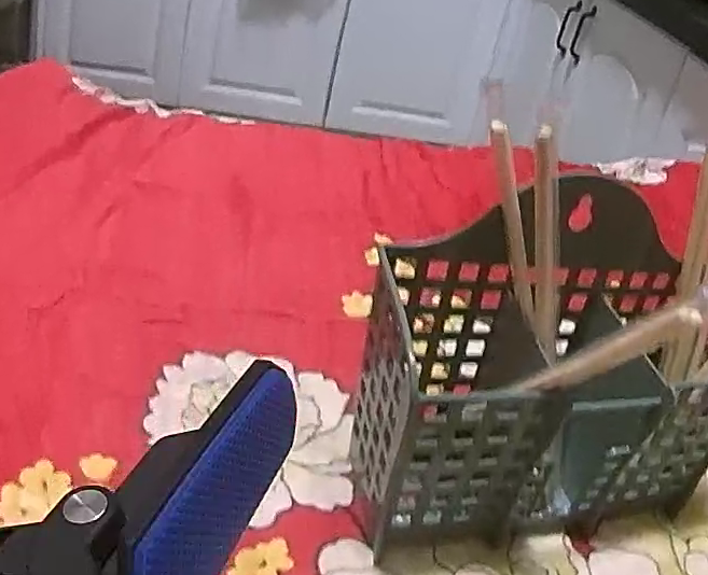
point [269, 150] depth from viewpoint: 566 millimetres
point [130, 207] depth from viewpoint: 458 millimetres
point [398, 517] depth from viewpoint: 275 millimetres
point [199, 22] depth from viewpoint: 1565 millimetres
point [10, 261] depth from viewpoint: 383 millimetres
